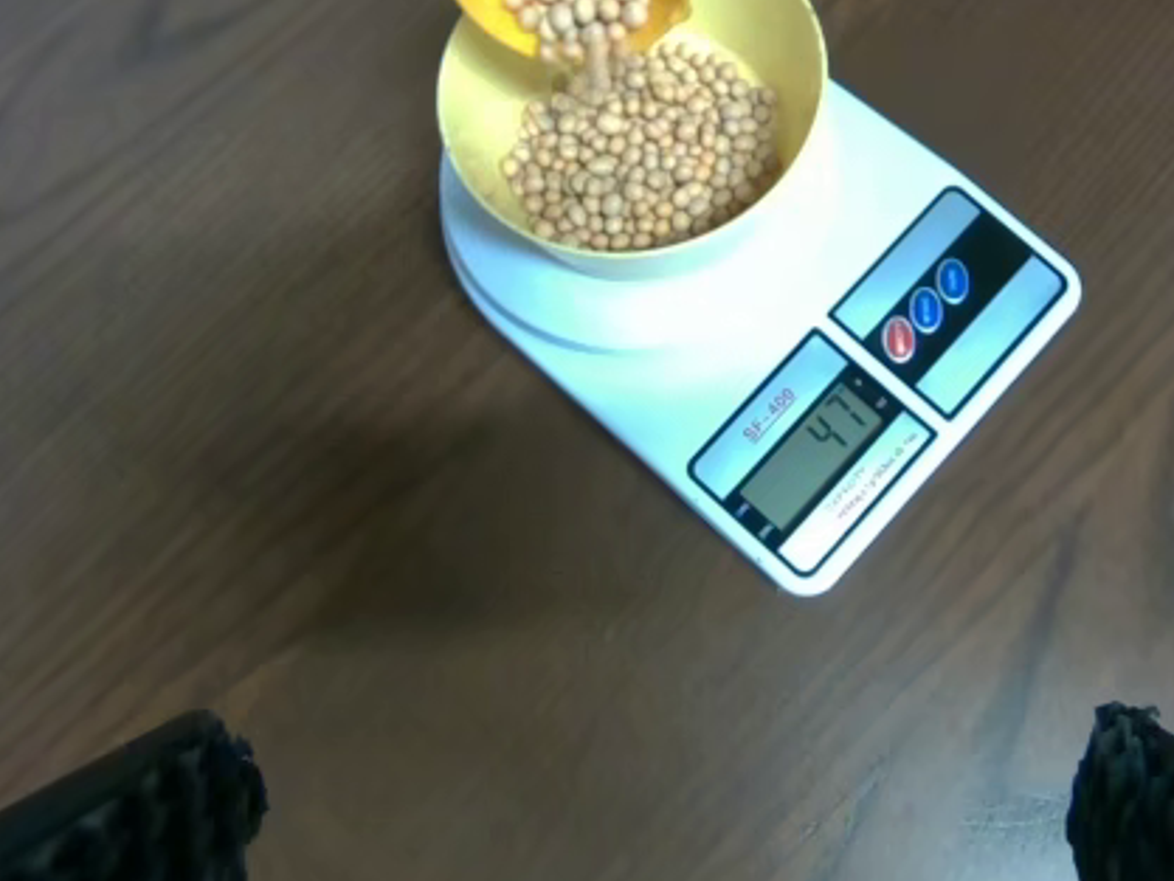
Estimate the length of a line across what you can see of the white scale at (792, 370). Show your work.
Actual span ≈ 15.1 cm
Edges: (599, 418), (872, 111)
Apparent span = √((872 − 599)² + (418 − 111)²) = 411 px
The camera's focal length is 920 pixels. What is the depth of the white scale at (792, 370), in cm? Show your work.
Distance from the camera = focal length × actual span / apparent span = 920 × 15.1 / 411 = 33.8 cm
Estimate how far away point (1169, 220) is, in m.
0.337
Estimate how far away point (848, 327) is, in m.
0.316
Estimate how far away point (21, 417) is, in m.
0.361
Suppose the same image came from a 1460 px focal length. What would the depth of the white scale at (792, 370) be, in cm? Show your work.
Distance from the camera = focal length × actual span / apparent span = 1460 × 15.1 / 411 = 53.6 cm
